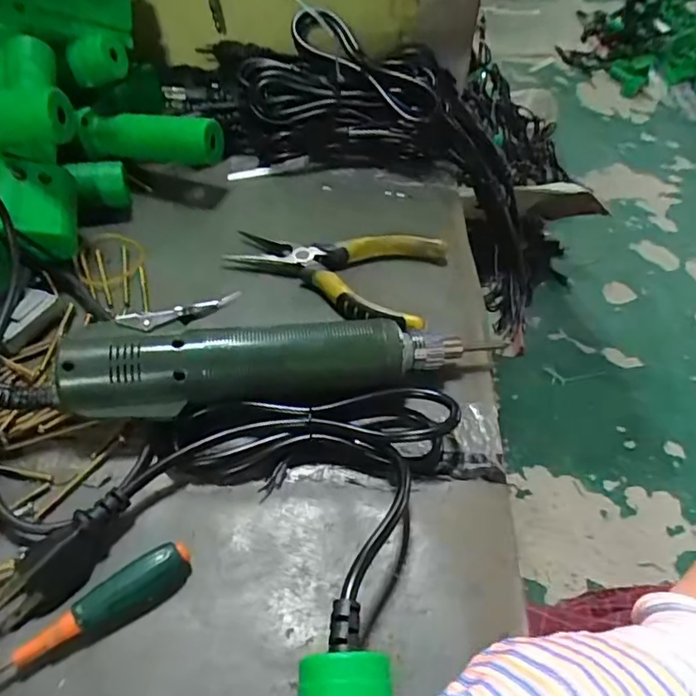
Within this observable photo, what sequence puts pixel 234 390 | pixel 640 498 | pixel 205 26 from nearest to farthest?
pixel 234 390 → pixel 205 26 → pixel 640 498

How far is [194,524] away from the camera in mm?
285

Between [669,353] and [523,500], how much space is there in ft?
1.910

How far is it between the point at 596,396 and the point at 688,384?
237 millimetres

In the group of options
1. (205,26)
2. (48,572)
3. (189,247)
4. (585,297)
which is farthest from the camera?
(585,297)

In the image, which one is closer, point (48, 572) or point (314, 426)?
point (48, 572)

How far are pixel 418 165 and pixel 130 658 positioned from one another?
424 mm

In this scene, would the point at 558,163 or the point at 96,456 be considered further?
the point at 558,163

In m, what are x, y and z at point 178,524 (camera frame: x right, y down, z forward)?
(-0.084, 0.087, 0.285)

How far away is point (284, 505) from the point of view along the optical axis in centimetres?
29.4

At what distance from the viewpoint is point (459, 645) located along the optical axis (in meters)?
0.254

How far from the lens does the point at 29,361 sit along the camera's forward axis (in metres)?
0.352

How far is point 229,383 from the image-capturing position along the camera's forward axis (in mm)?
312

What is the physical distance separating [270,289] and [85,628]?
0.777 ft

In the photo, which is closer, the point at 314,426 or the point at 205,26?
the point at 314,426

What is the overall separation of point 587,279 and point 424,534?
1459mm

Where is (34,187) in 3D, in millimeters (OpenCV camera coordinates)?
(-203, -104, 374)

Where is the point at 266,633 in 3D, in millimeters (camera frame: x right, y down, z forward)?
(-36, 126, 254)

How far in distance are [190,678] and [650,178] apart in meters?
2.202

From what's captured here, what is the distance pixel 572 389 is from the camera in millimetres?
1312

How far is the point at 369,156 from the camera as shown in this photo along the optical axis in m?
0.515

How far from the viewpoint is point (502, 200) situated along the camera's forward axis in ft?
1.706

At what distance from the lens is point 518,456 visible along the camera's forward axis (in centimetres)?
120.5
